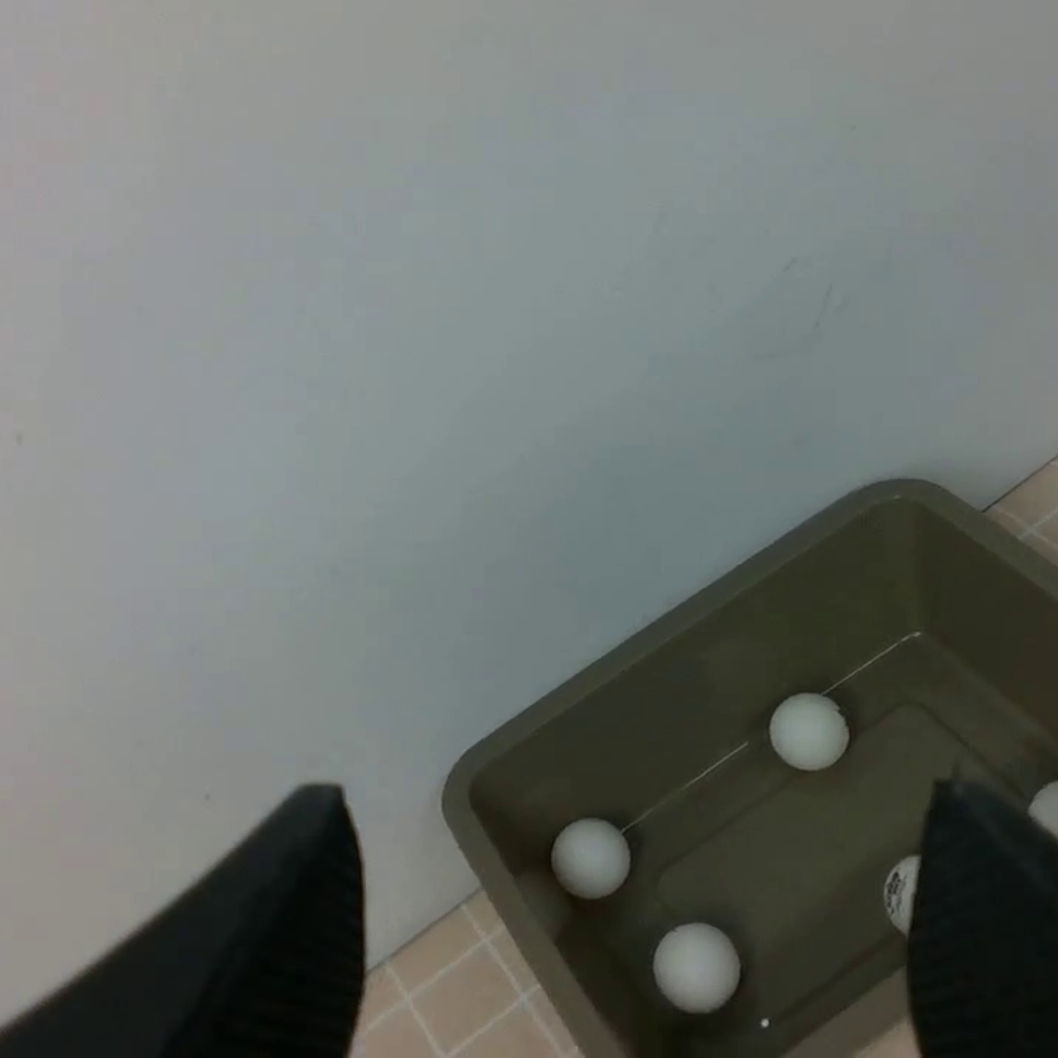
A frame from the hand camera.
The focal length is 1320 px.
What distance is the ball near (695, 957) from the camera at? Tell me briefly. Close to 0.599 m.
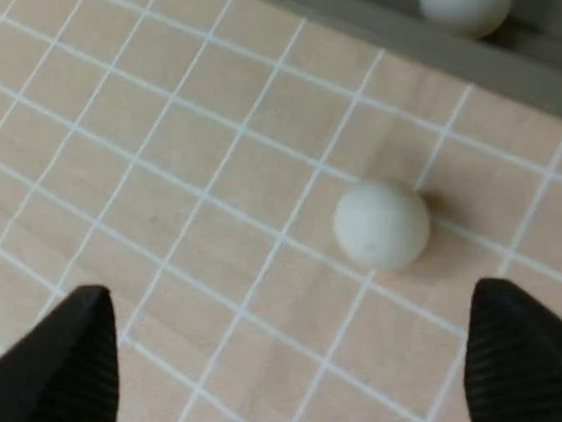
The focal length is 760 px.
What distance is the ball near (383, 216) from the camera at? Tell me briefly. Close to 0.307 m.
